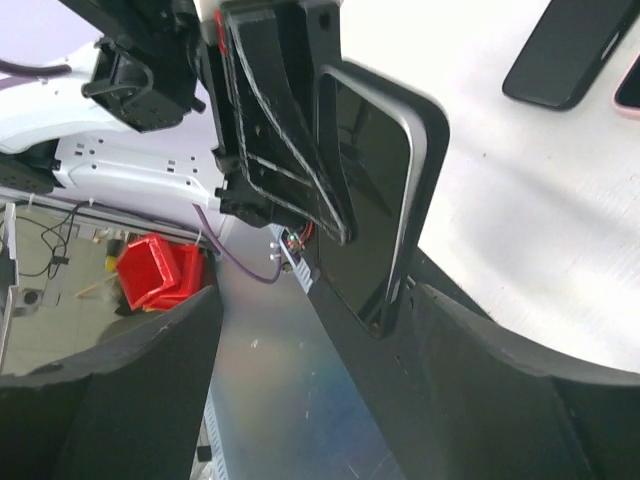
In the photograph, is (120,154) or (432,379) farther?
(120,154)

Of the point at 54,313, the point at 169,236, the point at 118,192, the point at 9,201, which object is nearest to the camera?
the point at 9,201

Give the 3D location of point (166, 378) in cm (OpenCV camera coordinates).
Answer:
(-3.8, 3.3, 9.5)

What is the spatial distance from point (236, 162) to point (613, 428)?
0.226m

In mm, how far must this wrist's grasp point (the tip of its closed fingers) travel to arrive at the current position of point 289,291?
459

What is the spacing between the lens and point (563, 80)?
315 millimetres

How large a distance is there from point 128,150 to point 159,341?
17.25 inches

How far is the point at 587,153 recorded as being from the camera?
0.296m

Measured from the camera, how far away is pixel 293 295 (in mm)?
588

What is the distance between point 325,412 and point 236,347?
0.290 m

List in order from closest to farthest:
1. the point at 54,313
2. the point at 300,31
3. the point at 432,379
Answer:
the point at 432,379
the point at 300,31
the point at 54,313

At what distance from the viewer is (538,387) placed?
2.52 inches

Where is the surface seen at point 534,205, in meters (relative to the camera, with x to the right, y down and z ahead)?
(0.177, -0.033, 0.321)

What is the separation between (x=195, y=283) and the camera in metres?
0.856

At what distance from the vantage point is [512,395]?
0.073 metres

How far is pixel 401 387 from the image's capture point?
38.4cm

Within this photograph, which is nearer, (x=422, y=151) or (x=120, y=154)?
(x=422, y=151)

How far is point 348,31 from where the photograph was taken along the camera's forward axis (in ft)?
2.126

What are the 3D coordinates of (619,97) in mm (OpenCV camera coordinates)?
(215, -106, 278)

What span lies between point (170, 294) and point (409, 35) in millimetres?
669

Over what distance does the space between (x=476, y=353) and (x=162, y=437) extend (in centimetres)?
7.7

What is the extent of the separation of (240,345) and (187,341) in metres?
0.617

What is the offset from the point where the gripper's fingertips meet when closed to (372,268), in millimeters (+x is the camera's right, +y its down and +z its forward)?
(28, -5, 54)

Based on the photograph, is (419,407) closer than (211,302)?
No

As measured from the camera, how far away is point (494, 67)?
0.385 metres

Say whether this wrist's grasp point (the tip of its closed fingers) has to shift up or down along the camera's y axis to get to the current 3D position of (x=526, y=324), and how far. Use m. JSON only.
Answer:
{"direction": "down", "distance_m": 0.045}

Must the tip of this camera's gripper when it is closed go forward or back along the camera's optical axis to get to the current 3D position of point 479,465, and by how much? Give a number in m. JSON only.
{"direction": "back", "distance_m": 0.061}
